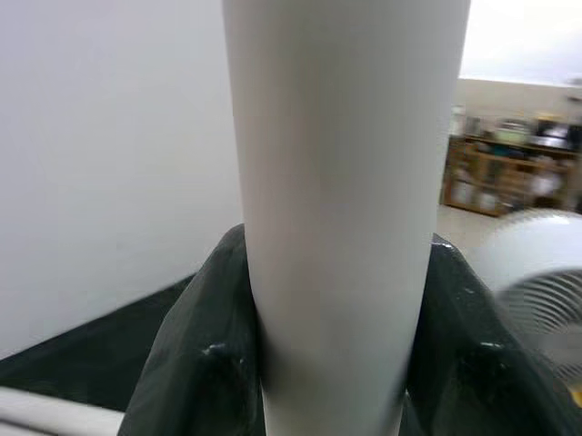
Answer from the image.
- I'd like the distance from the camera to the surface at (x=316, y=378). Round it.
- about 6 cm
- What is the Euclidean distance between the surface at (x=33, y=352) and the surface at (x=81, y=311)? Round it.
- about 7 cm
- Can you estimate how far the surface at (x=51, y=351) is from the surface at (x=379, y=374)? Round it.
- about 57 cm
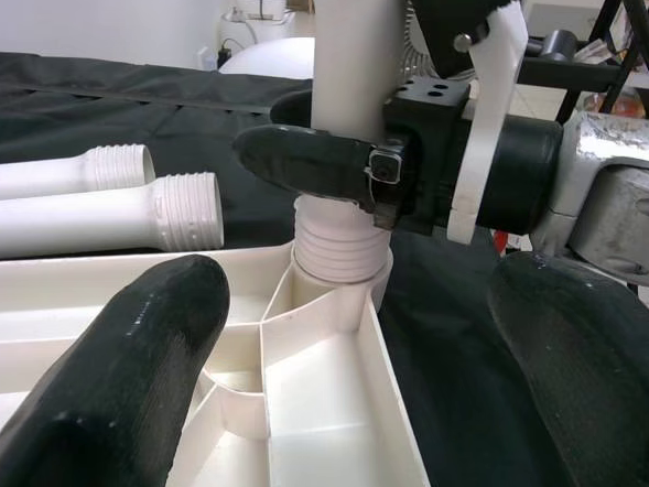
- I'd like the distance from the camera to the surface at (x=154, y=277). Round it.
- about 8 cm
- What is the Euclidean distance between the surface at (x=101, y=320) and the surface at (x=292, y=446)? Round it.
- about 15 cm
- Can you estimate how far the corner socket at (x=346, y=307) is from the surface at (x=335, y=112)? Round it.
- about 10 cm
